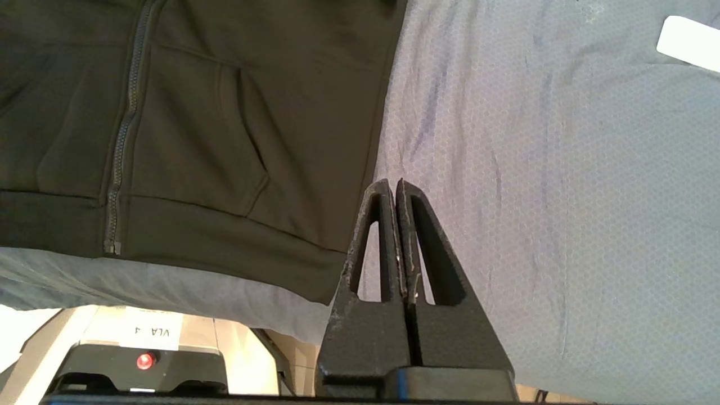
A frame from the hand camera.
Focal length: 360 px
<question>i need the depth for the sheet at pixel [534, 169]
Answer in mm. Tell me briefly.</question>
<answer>Along the camera's viewing axis, the sheet at pixel [534, 169] is 359 mm out.</answer>
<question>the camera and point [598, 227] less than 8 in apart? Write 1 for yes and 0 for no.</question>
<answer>0</answer>
